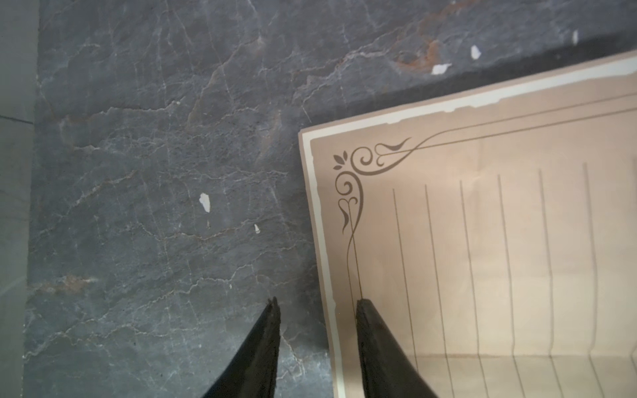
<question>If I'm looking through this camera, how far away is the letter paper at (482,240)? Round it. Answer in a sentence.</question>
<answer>In this image, the depth of the letter paper at (482,240) is roughly 0.09 meters.</answer>
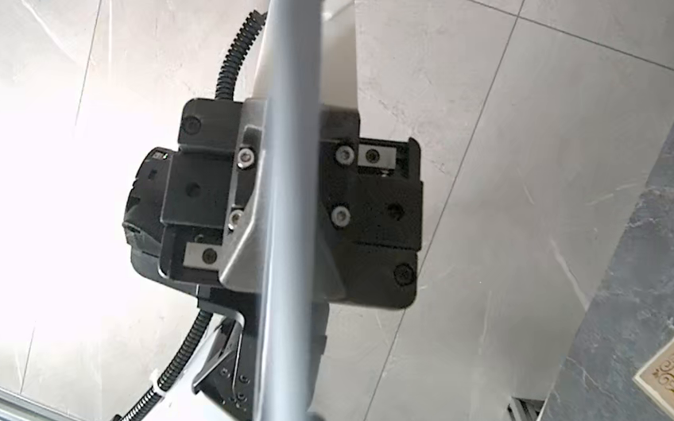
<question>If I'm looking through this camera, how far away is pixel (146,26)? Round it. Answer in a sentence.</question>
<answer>In this image, the depth of pixel (146,26) is roughly 0.64 meters.</answer>
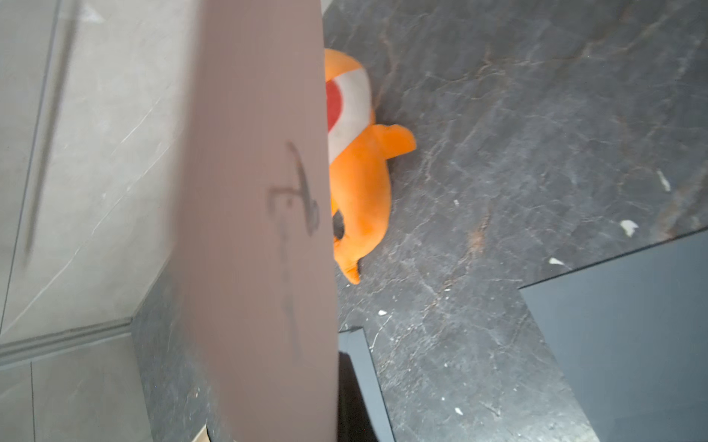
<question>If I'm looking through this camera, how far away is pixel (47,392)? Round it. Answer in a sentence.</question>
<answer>In this image, the depth of pixel (47,392) is roughly 0.54 meters.</answer>
